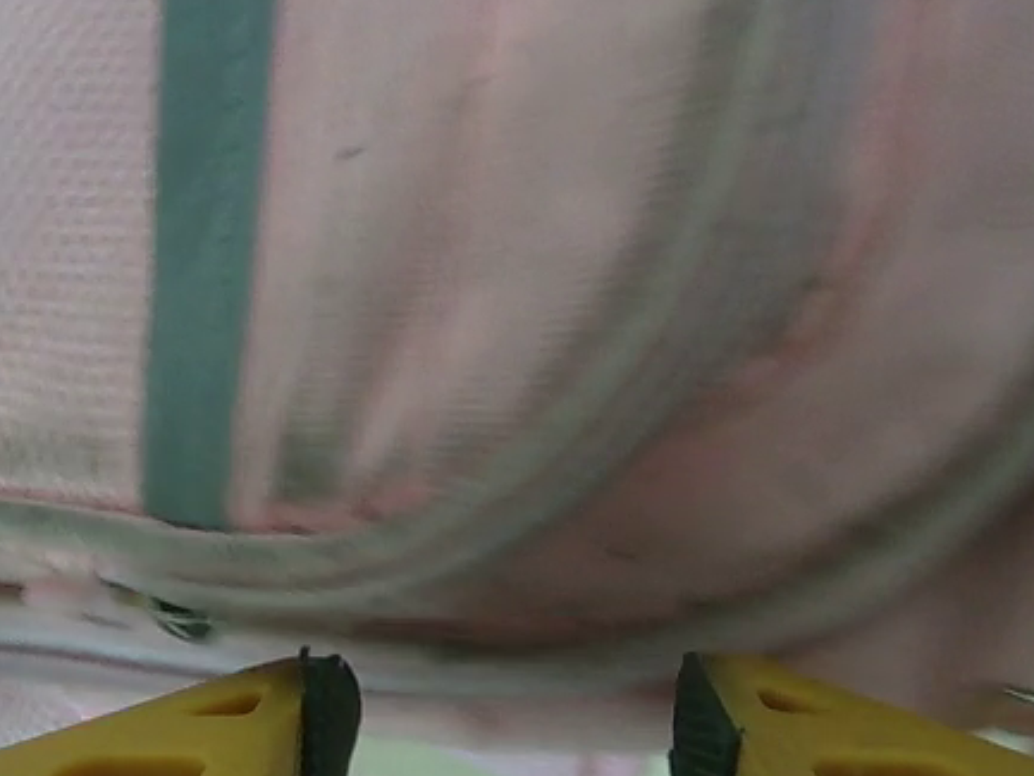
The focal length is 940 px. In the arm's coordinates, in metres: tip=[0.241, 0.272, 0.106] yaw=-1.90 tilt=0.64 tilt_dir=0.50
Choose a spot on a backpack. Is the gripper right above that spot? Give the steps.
Backpack: pixel (502, 249)
Going straight down, the gripper lands at: (573, 682)
Offset right in the image ≈ 0.001 m
Offset up in the image ≈ 0.047 m
Image right, in the arm's axes = (cos(yaw), sin(yaw)) = (cos(-1.90), sin(-1.90)) = (-0.323, -0.946)
Image up, in the arm's axes = (-sin(yaw), cos(yaw)) = (0.946, -0.323)
Move = offset right · image right + offset up · image up = 0.001 · (-0.323, -0.946) + 0.047 · (0.946, -0.323) = (0.044, -0.016) m
Target = tip + move = (0.241, 0.272) + (0.044, -0.016) = (0.285, 0.256) m
Distance to move = √(0.044² + (-0.016)²) = 0.047 m
Lined up (within 0.02 m)? 0.047 ≥ 0.02, so no
